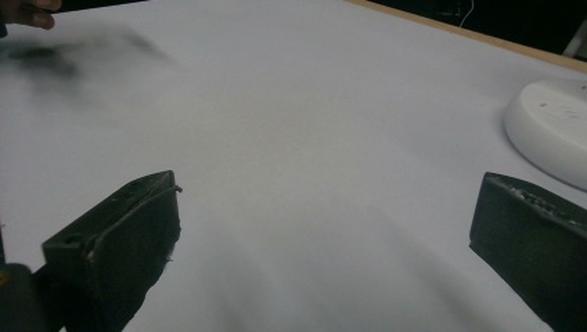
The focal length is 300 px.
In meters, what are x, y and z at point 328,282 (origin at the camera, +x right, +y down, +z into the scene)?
(0.018, 0.059, 0.150)

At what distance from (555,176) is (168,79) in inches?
13.18

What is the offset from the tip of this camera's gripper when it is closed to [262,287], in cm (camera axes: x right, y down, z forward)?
(-2.4, 5.3, 3.6)

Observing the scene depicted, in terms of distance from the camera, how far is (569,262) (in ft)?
0.205

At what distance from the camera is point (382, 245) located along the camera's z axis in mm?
165

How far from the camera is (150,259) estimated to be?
7.2 cm

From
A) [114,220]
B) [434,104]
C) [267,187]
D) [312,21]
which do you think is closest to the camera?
[114,220]

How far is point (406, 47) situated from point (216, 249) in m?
0.336

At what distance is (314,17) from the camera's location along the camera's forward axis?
452 millimetres

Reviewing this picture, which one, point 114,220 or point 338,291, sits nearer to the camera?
point 114,220

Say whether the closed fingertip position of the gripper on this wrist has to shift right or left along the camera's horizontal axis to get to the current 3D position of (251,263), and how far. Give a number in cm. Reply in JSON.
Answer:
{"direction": "left", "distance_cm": 3.1}

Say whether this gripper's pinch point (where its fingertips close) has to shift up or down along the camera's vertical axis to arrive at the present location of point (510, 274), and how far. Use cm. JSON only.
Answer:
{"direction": "down", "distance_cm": 2.1}

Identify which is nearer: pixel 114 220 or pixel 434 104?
pixel 114 220

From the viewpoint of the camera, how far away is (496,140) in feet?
0.776

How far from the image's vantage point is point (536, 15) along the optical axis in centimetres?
160.0

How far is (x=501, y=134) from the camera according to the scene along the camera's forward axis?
9.52 inches

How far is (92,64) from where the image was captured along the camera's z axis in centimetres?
32.6

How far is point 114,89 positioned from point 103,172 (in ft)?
0.398

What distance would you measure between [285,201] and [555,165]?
182 mm

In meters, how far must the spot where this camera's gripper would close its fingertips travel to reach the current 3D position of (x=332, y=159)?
0.107

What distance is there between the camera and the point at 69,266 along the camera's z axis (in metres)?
0.055

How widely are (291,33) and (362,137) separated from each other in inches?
9.09

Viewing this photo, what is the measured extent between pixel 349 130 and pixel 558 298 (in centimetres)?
18.8

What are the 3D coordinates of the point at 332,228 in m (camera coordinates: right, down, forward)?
(0.023, 0.036, 0.173)

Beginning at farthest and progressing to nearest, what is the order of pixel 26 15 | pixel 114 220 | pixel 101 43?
pixel 101 43 > pixel 26 15 > pixel 114 220

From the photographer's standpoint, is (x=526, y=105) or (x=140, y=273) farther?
(x=526, y=105)

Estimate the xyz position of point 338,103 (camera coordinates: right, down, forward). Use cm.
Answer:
(4.1, -5.7, 27.4)
